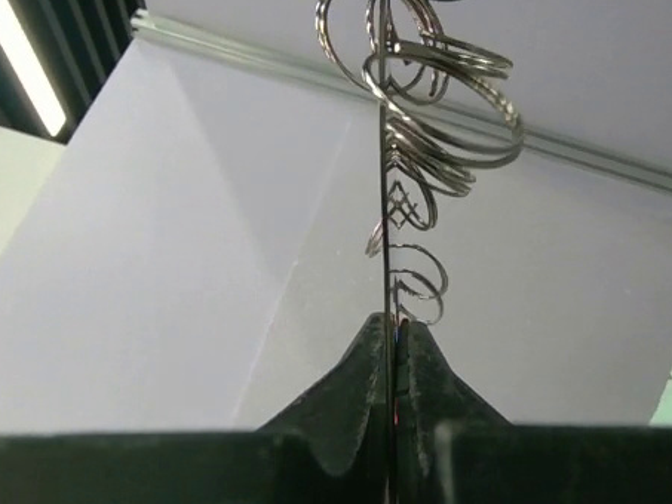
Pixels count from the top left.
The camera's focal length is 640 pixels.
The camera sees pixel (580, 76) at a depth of 83.0 centimetres.
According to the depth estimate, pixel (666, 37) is 73.3 centimetres from the camera.
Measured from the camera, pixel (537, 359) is 81.5 centimetres away.
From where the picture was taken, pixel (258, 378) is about 78.2 centimetres away.
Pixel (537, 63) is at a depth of 83.6 centimetres.
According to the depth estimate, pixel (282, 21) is 91.1 centimetres from the camera.
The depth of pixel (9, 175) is 97.4 centimetres.
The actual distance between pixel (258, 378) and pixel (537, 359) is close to 35.5 centimetres.
